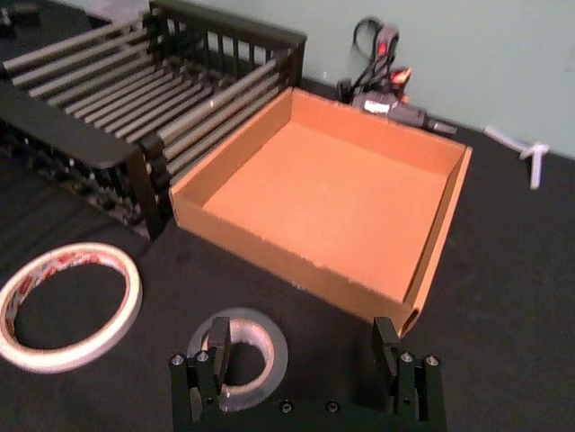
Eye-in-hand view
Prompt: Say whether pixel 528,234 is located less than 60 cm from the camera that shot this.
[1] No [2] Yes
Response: 2

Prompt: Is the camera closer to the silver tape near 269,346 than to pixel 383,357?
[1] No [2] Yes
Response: 1

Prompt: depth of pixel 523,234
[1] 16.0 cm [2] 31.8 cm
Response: 2

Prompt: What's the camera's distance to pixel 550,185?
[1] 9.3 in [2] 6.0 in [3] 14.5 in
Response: 3

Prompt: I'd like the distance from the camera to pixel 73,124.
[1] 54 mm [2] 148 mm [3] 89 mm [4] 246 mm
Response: 4

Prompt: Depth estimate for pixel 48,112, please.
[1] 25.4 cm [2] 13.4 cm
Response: 1

